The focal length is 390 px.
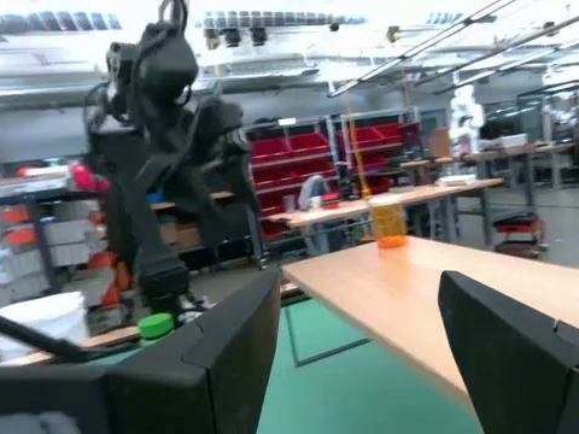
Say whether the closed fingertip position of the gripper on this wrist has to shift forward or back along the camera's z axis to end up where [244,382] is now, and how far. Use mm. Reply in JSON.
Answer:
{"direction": "back", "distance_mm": 33}

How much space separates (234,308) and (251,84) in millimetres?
5322

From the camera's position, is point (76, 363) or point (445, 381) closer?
point (445, 381)

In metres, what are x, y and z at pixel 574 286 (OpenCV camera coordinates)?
(0.221, 0.054, 0.282)

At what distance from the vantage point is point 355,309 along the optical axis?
33.0 centimetres

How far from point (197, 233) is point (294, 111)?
7.091 feet

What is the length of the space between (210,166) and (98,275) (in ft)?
9.019

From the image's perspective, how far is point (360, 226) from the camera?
4.155m

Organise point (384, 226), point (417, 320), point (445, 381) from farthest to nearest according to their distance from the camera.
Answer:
point (384, 226) > point (417, 320) > point (445, 381)

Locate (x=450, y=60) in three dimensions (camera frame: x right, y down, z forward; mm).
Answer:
(2252, -2181, 5252)

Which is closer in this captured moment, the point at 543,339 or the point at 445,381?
the point at 543,339

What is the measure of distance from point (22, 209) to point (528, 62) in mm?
5989

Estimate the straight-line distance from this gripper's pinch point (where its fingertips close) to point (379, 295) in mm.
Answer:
256

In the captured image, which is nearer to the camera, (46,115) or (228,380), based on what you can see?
(228,380)

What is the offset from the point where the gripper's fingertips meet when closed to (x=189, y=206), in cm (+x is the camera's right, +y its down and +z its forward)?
(-13.7, -3.1, 36.9)

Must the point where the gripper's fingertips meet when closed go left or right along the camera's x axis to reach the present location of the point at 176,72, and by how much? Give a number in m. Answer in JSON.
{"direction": "left", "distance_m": 0.144}

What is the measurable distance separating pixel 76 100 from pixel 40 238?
10.852 feet

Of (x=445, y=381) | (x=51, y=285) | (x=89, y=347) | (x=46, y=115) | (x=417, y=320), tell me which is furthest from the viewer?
(x=46, y=115)

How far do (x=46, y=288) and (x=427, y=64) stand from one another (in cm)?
507.1

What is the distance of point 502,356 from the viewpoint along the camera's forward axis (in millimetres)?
72

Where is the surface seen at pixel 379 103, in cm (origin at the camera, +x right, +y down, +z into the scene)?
(125.4, -157.9, 531.4)

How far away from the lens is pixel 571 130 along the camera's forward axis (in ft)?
16.581

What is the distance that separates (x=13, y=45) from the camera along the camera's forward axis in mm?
4116

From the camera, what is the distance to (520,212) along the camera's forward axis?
11.321 ft

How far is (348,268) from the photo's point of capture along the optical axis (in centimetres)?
45.6

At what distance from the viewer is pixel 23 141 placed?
5011 mm

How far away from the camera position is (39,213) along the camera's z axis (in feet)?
7.958
